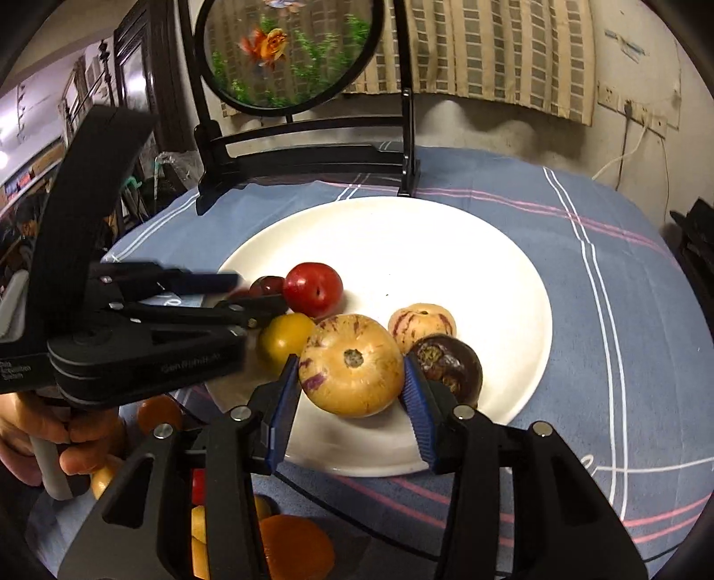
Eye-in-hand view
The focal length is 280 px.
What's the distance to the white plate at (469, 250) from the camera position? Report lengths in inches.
About 8.6 inches.
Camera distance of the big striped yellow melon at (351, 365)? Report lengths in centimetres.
I'd estimate 10.4 centimetres.
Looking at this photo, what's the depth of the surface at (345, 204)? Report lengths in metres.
0.274 metres from the camera.
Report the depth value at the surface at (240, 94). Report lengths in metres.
Roughly 0.310 metres from the viewpoint.
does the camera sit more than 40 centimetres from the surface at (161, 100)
Yes.
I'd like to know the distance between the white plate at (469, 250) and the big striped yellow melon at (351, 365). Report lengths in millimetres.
They're about 165 millimetres apart.
